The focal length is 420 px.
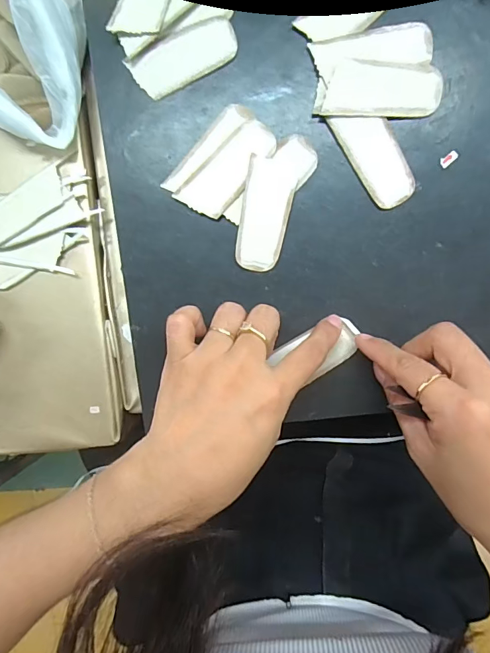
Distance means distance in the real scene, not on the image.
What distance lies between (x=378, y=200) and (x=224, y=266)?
0.361 ft

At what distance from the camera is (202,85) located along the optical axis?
0.28 metres

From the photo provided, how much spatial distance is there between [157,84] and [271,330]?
0.595 ft

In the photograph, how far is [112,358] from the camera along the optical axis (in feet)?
1.06

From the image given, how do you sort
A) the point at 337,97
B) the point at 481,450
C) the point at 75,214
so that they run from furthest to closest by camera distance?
the point at 75,214 > the point at 337,97 > the point at 481,450

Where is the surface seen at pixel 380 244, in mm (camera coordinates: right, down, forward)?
(90, -55, 280)

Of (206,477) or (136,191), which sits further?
(136,191)

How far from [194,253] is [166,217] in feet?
0.10

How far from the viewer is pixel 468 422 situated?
20.6 centimetres

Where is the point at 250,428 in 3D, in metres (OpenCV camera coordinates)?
(0.003, 0.055, 0.225)

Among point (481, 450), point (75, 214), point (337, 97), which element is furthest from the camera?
point (75, 214)

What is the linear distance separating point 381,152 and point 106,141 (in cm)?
18.4

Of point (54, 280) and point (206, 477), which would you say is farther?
point (54, 280)

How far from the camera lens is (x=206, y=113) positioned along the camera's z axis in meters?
0.28

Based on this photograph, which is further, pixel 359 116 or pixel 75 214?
pixel 75 214

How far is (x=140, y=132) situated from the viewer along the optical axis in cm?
28.4

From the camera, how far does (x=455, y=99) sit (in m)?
0.27

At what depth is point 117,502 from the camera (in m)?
0.22

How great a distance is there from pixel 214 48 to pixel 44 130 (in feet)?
0.42

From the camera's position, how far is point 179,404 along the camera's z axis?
235 mm

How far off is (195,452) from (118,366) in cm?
13.0

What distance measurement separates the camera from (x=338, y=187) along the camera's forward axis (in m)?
0.28

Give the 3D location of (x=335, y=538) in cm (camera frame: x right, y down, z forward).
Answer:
(7.2, 16.9, 33.5)
